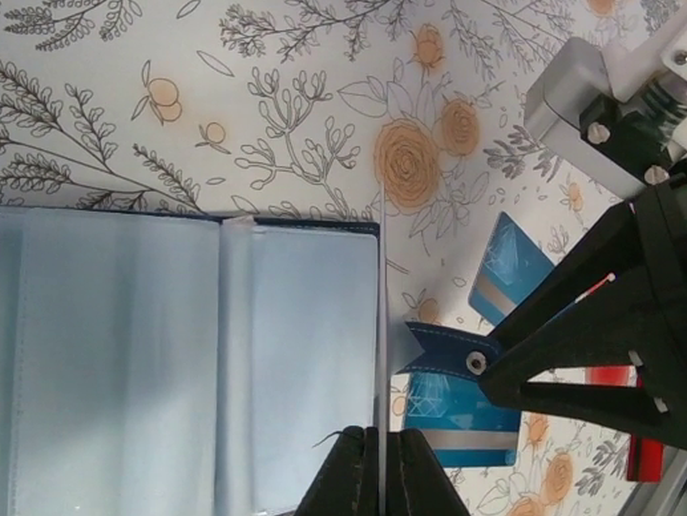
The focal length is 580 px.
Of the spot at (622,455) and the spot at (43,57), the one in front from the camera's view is the spot at (43,57).
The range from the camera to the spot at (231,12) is 0.197 m.
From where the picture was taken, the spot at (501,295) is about 0.286 m away.
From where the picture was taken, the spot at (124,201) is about 0.175 m away.
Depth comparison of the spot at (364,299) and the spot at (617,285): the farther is the spot at (364,299).
